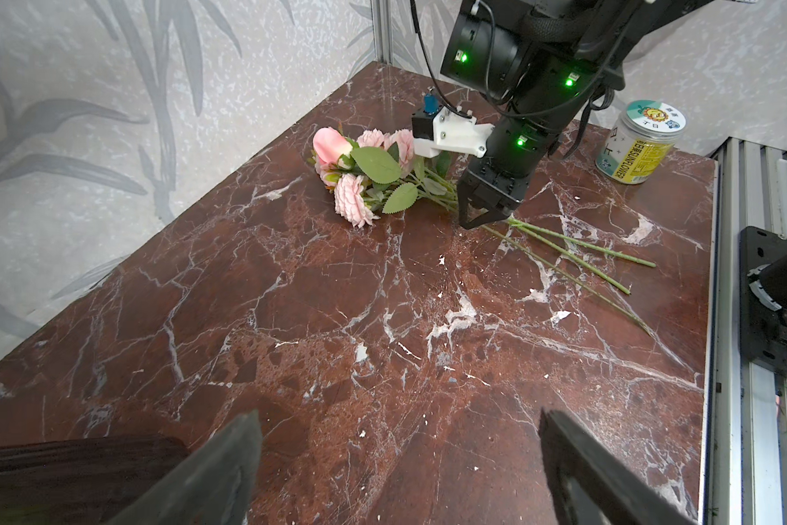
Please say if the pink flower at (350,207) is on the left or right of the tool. Left
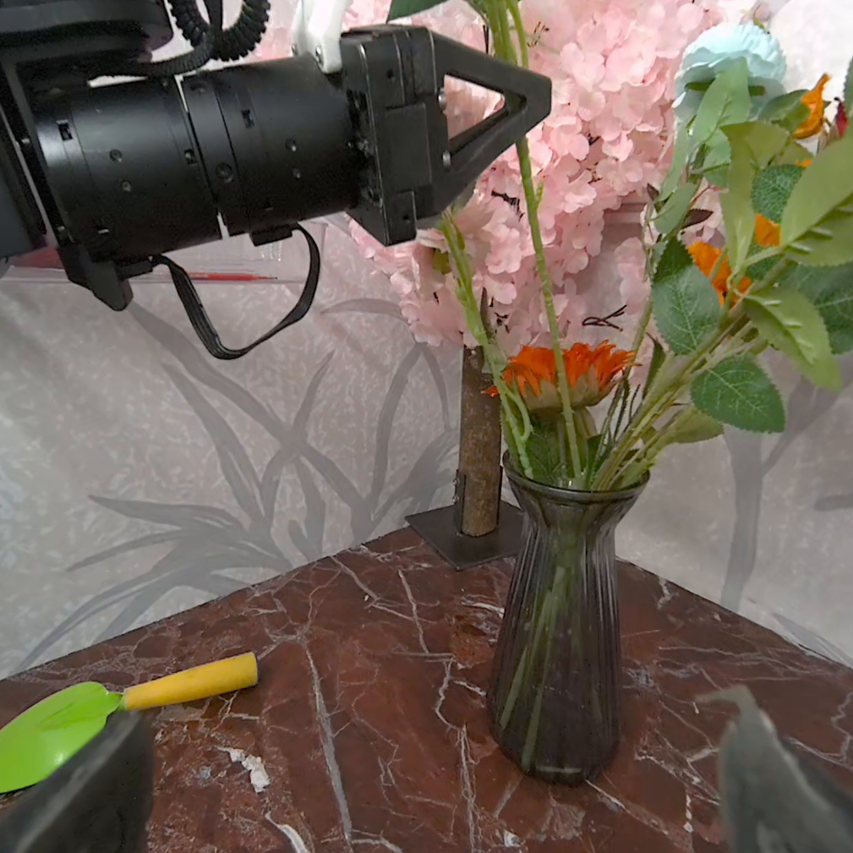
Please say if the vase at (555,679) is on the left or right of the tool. Right
